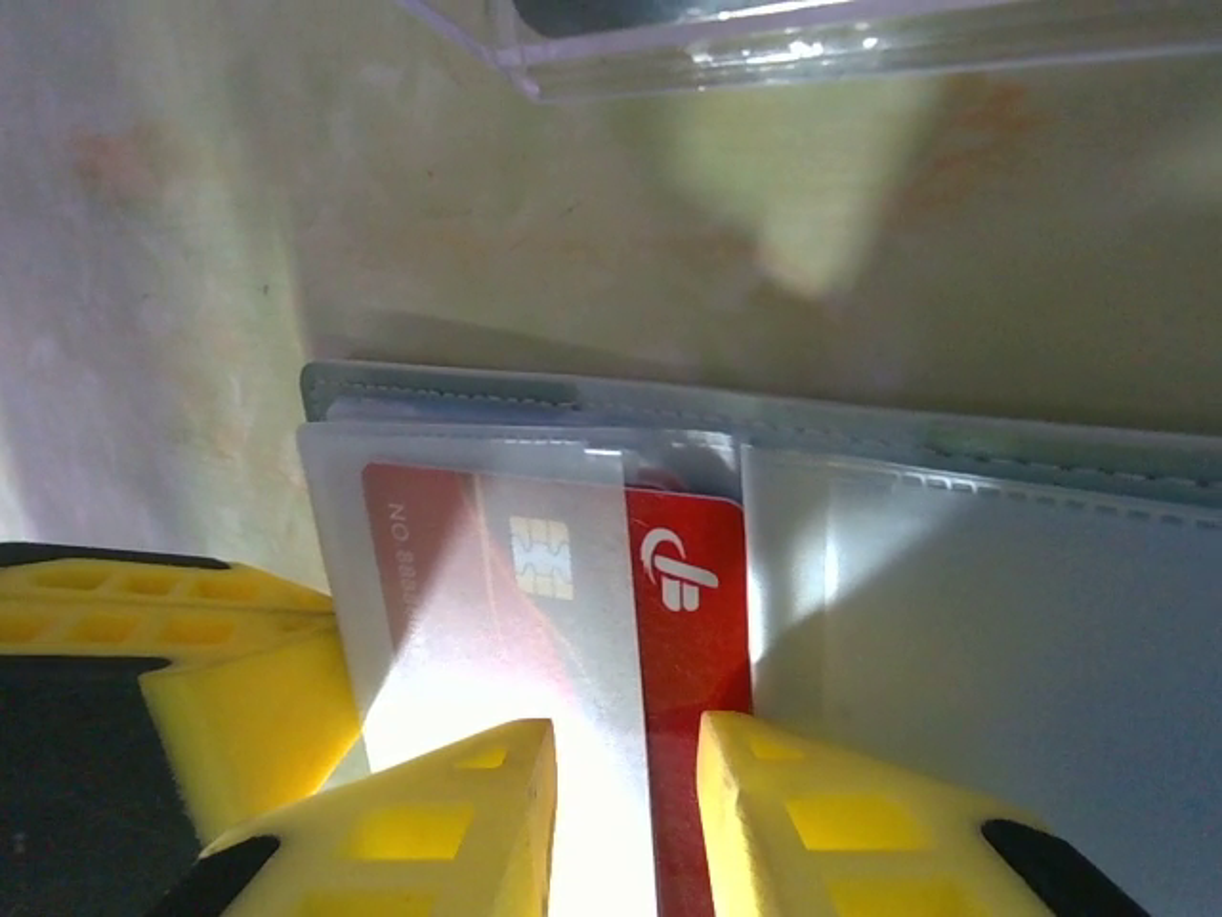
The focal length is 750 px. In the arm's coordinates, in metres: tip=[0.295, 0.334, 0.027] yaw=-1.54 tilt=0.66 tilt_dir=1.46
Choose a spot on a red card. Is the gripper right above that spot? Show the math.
Red card: pixel (688, 621)
Spot straight below the gripper: (642, 740)
Offset right in the image ≈ 0.006 m
Offset up in the image ≈ 0.019 m
Image right, in the arm's axes = (cos(yaw), sin(yaw)) = (cos(-1.54), sin(-1.54)) = (0.031, -1.000)
Image up, in the arm's axes = (-sin(yaw), cos(yaw)) = (1.000, 0.031)
Move = offset right × image right + offset up × image up = 0.006 × (0.031, -1.000) + 0.019 × (1.000, 0.031) = (0.019, -0.005) m
Target = tip + move = (0.295, 0.334) + (0.019, -0.005) = (0.314, 0.329) m
Distance to move = √(0.019² + (-0.005)²) = 0.01965 m
Lined up (within 0.02 m)? 0.01965 < 0.02, so yes
